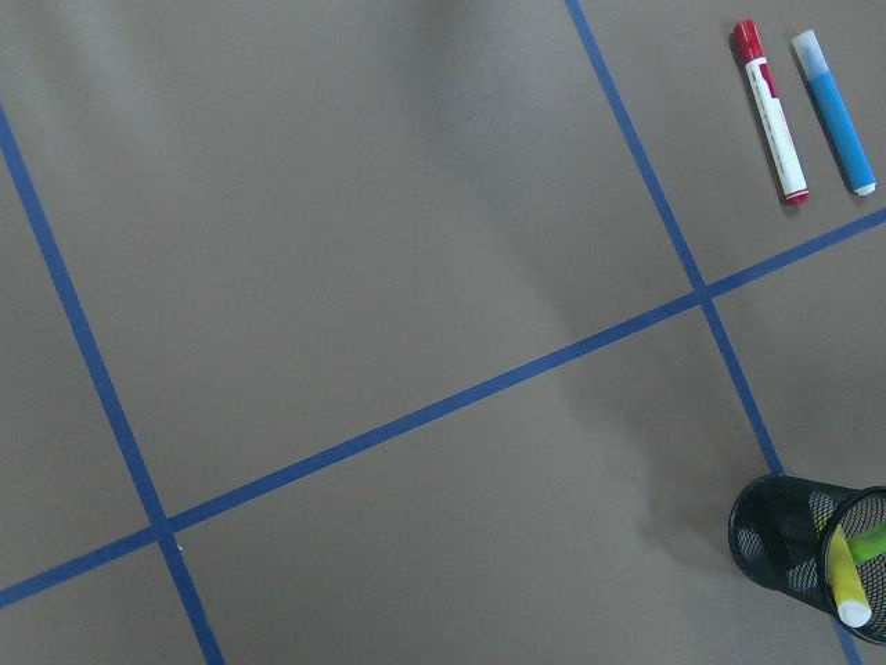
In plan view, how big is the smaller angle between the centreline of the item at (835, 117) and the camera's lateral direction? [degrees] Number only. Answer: 69
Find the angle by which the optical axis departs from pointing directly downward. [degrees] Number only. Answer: 10
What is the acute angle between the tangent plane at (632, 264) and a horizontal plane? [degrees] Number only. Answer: 0
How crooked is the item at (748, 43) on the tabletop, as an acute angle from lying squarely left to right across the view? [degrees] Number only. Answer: 74
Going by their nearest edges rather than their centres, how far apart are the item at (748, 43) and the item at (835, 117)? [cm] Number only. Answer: 3.3
